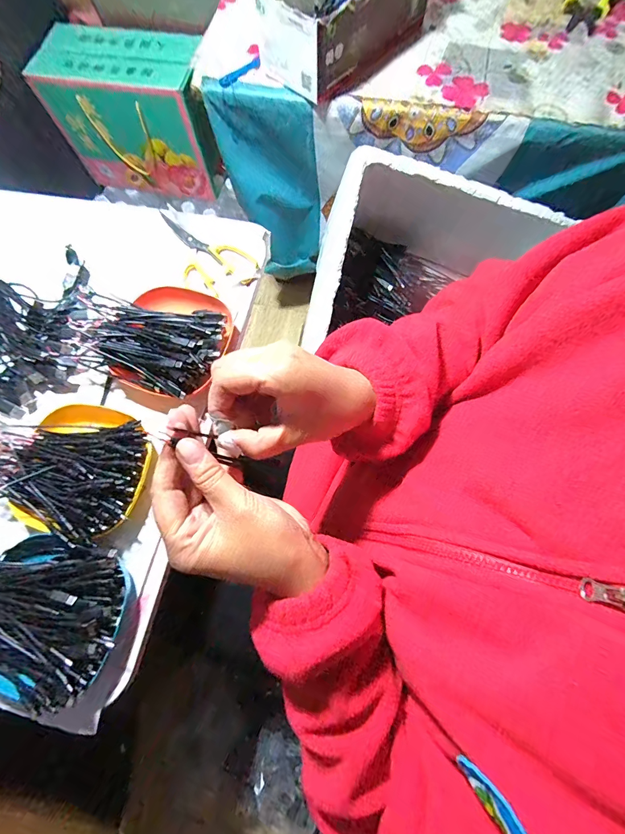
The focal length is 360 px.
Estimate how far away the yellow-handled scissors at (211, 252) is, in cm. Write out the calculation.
Opposite edges: (162, 220), (260, 267)
Physical size across the view ≈ 14.7 cm
Apparent size = √((260 - 162)² + (267 - 220)²) = 109 px
Depth = focal length · physical size / apparent size = 360 · 14.7 / 109 = 48.6 cm
